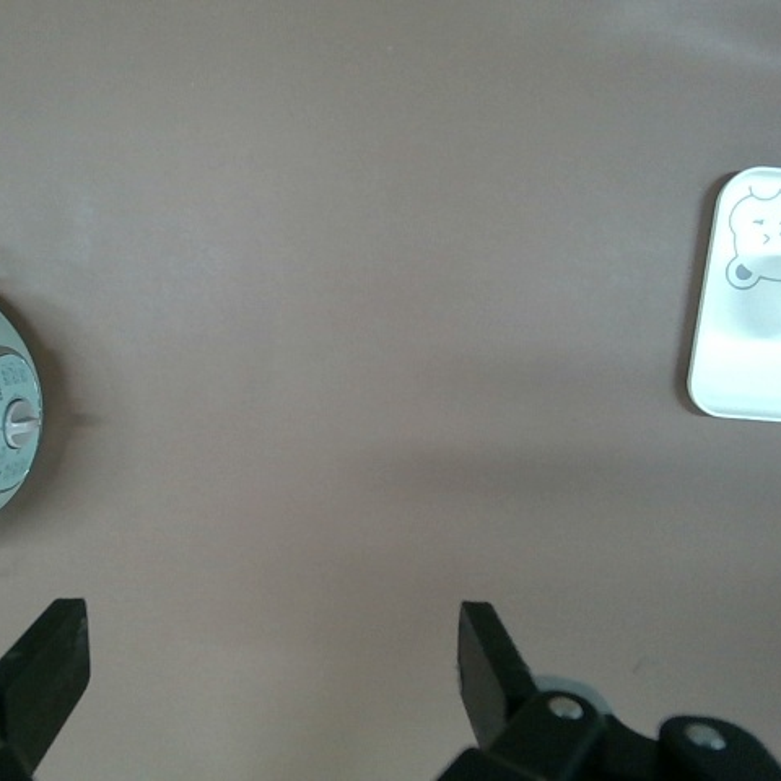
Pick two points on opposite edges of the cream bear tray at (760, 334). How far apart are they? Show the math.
Physical size ≈ 22.4 cm
Edge pixels: (758, 168), (758, 418)
Size in pixels = 418 - 168 = 250 px
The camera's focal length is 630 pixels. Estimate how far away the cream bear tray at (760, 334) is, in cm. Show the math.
Distance = focal length · physical size / size in pixels = 630 · 22.4 / 250 = 56.4 cm
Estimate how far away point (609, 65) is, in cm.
54.6
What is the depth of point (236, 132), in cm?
56.2
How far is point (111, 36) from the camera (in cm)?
55.3
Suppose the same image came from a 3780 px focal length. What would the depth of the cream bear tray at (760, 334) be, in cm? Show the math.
Distance = focal length · physical size / size in pixels = 3780 · 22.4 / 250 = 338.7 cm
